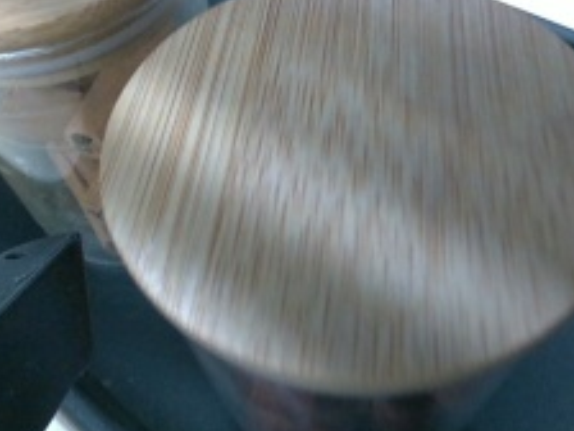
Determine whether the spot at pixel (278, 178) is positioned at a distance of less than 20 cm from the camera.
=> Yep
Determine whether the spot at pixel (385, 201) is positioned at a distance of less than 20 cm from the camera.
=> Yep
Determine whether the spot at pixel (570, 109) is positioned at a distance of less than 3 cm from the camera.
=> Nope
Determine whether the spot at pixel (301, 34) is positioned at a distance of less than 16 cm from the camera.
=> Yep
